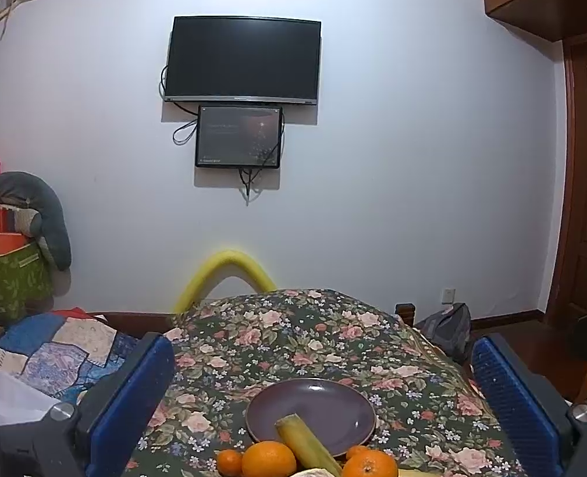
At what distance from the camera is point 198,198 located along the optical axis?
1686 millimetres

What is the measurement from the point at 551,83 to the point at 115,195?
9.179 feet

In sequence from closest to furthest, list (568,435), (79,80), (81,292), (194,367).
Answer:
(568,435)
(194,367)
(79,80)
(81,292)

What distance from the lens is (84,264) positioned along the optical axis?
1653 millimetres

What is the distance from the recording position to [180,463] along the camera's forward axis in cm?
37.7

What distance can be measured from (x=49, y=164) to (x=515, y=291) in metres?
2.938

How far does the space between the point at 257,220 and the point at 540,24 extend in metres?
2.155

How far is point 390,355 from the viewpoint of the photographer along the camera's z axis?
76.2 cm

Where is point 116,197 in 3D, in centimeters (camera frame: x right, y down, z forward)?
(-88.4, -19.9, 162.3)

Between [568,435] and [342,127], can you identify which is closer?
[568,435]

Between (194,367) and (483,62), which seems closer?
(194,367)

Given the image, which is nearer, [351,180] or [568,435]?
[568,435]

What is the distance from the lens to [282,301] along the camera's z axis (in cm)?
95.2

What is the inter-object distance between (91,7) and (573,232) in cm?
318.6

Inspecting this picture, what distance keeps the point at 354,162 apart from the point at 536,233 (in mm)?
1402

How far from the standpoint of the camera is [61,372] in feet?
2.647

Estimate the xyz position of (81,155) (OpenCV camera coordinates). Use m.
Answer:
(-1.085, -0.413, 1.552)

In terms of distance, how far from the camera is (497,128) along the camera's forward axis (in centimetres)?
182.7

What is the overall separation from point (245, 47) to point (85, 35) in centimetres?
90.9

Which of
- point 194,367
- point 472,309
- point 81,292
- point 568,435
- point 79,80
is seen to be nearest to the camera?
point 568,435

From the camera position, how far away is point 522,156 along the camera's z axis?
189.0 cm

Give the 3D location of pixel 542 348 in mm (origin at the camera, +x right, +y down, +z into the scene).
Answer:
(1539, 700, 1765)

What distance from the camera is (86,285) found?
167.6cm
